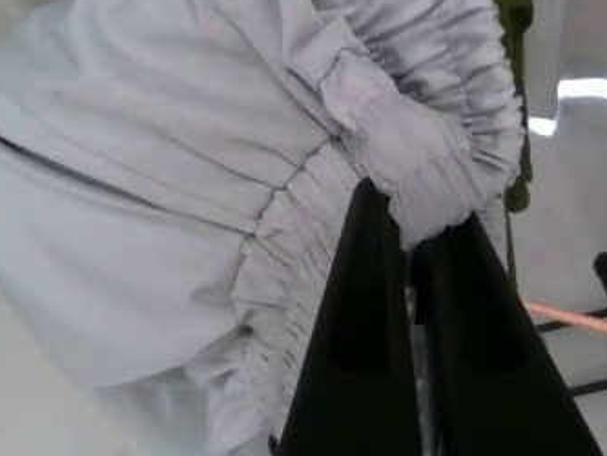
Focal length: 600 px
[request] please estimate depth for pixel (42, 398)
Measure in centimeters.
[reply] Its depth is about 150.0 centimeters.
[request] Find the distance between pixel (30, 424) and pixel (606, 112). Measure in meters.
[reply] Somewhere around 1.617 meters.
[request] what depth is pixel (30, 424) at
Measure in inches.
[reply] Pixel (30, 424) sits about 58.0 inches away.
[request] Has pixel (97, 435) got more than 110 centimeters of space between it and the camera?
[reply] yes
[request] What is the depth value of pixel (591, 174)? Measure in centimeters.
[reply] Looks like 138.8 centimeters.
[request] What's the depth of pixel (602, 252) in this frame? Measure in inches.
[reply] I'd estimate 49.4 inches.
